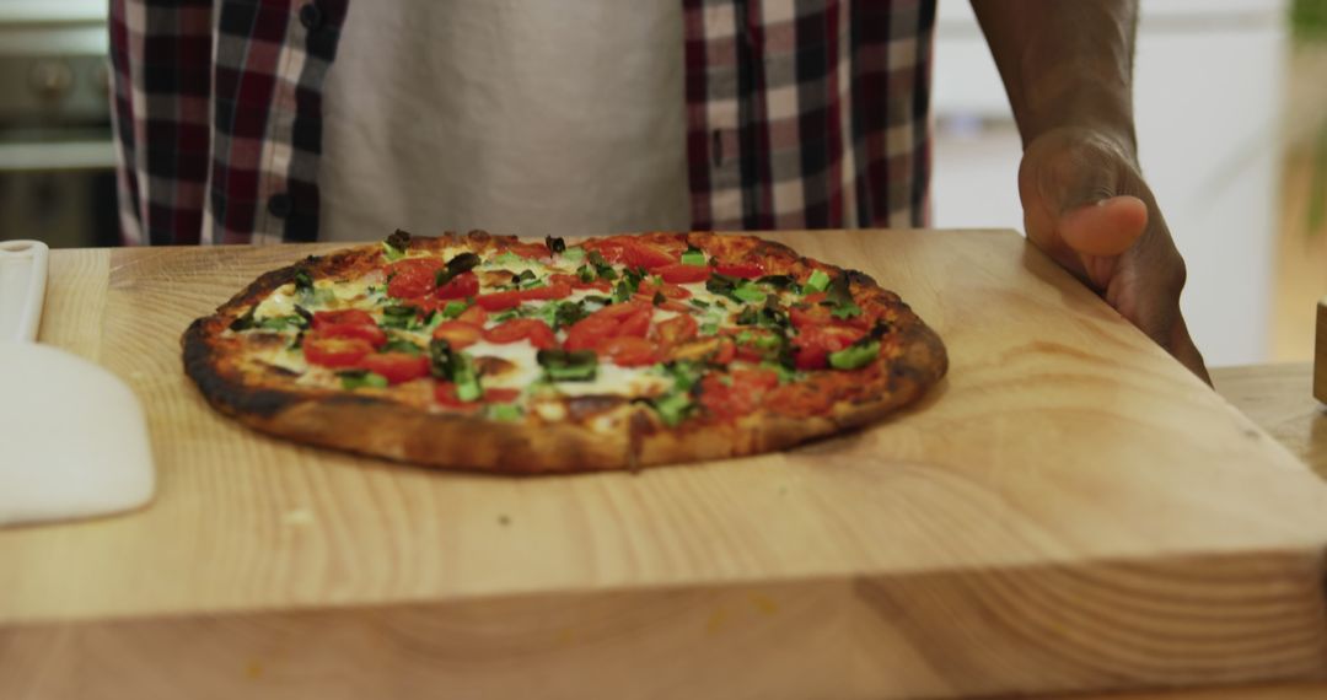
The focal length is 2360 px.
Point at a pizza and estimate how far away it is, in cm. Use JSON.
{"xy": [559, 353], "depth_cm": 95.2}
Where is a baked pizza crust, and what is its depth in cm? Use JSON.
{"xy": [537, 439], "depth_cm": 87.3}
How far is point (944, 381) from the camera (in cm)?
97.7
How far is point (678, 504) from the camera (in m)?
0.848
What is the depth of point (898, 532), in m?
0.824
